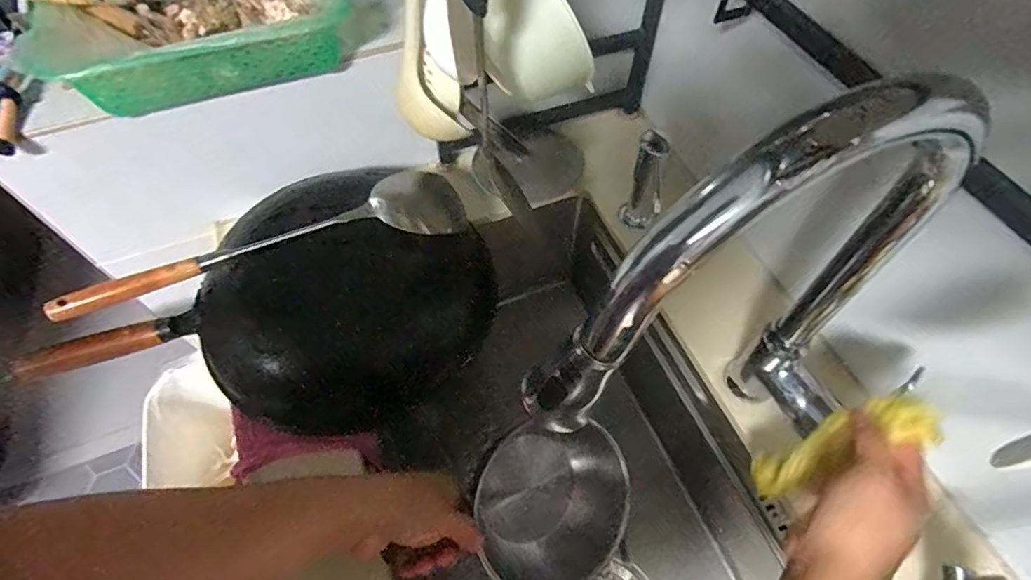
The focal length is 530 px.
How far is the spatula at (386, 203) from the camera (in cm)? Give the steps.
Edge pixels: (42, 306), (467, 213)
Real size ≈ 41.3 cm
Size in pixels = √((467 − 42)² + (306 − 213)²) = 435 px
Depth = focal length × real size ÷ size in pixels = 530 × 41.3 ÷ 435 = 50.3 cm
